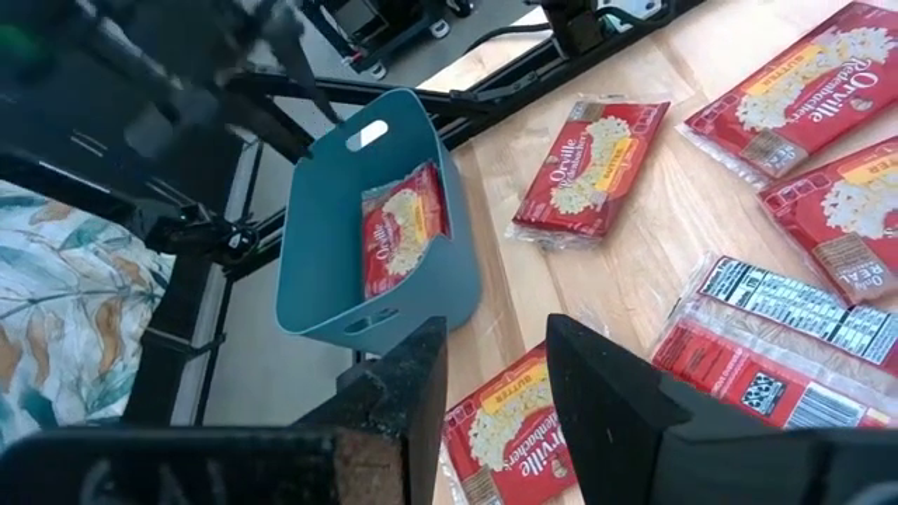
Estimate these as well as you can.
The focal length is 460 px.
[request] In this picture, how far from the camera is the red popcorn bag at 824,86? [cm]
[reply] 35.9
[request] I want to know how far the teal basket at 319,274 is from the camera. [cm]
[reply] 50.3
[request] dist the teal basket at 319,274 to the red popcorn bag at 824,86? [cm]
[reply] 49.3
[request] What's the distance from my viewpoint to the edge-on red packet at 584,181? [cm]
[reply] 43.5
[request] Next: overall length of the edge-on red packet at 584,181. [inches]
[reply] 6.6
